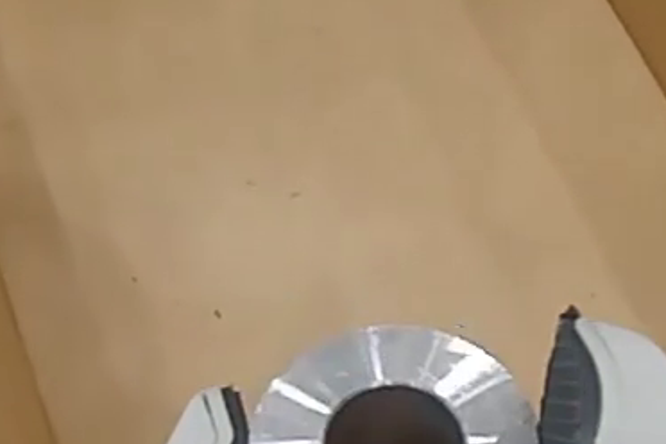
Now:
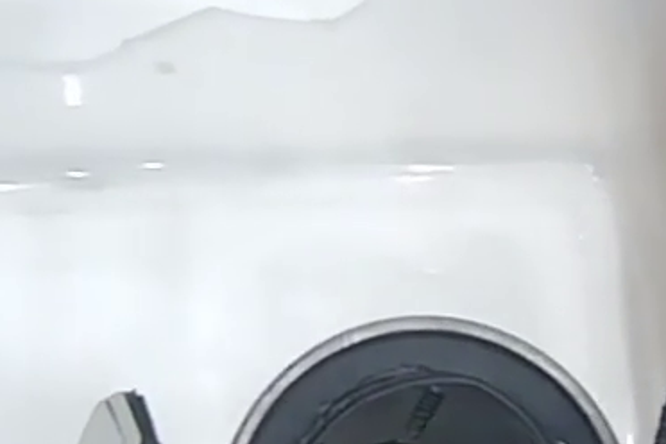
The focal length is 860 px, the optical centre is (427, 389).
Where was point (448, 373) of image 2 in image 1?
out of view
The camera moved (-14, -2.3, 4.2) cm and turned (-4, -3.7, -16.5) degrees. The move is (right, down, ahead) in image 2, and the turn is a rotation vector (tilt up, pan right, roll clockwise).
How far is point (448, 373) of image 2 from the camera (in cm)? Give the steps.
Match in image 1: out of view, so can't triangulate
Depth ≈ 10.7 cm
